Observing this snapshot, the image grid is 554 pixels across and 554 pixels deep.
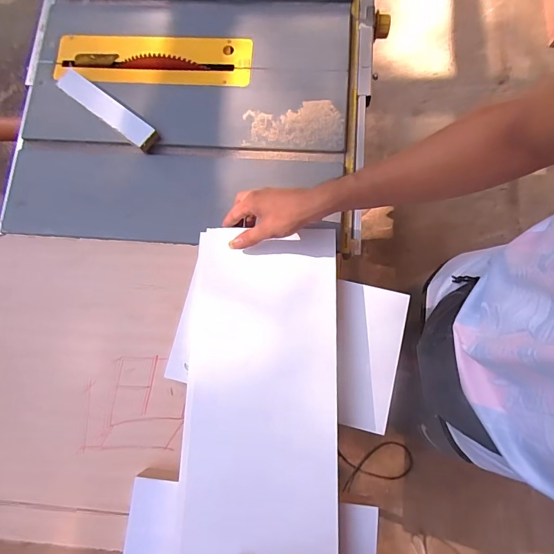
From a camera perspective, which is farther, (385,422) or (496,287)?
(385,422)

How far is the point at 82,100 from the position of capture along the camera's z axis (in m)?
0.65

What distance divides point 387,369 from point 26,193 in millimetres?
645

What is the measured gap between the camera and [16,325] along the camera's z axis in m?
0.60

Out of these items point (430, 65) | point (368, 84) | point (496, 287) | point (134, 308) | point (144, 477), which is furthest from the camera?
point (430, 65)

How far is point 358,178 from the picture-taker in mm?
451

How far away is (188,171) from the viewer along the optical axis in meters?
0.65

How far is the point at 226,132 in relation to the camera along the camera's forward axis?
658 millimetres

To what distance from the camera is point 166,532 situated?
0.50 m

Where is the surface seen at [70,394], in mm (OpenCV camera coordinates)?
(-313, 178, 588)

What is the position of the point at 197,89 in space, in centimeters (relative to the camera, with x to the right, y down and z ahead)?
(-13.8, -32.4, 67.2)

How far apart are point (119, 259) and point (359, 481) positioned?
1089 millimetres

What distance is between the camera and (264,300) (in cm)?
54.3

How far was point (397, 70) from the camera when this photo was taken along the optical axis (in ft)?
4.96

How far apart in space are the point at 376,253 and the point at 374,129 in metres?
0.51

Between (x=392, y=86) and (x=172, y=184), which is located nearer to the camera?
(x=172, y=184)

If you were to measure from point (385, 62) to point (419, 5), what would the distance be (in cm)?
27.4

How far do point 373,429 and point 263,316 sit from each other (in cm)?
21.8

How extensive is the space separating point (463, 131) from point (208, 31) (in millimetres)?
526

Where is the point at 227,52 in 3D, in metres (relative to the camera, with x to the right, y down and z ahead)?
(-0.087, -0.394, 0.683)

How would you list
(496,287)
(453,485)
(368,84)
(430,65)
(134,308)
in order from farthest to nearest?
(430,65), (453,485), (368,84), (134,308), (496,287)

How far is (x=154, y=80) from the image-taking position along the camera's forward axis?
0.68 meters

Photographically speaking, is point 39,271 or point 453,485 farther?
point 453,485
